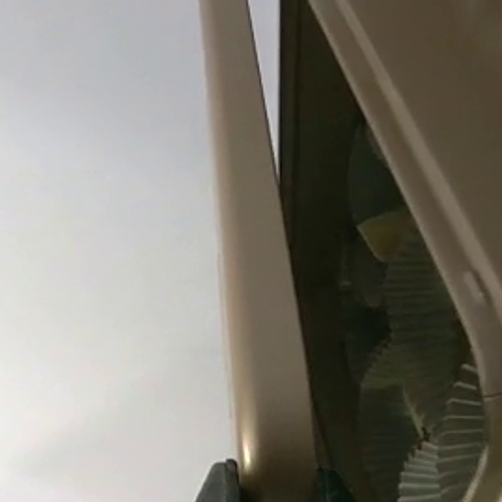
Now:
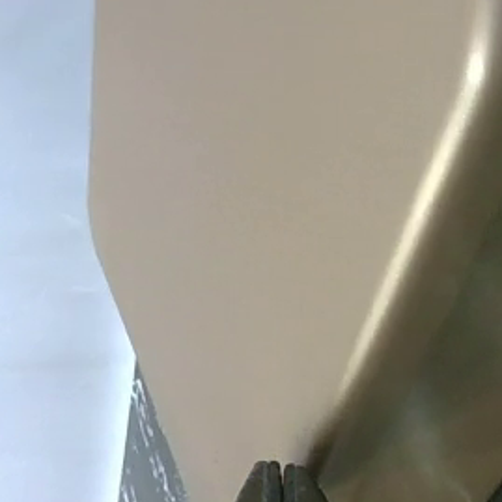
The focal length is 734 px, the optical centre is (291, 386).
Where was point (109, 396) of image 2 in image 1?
hidden
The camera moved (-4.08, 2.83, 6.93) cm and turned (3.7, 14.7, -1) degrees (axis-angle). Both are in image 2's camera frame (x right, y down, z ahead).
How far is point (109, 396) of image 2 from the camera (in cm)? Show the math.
In image 1: hidden, so can't triangulate
Depth by eye: about 68.0 cm
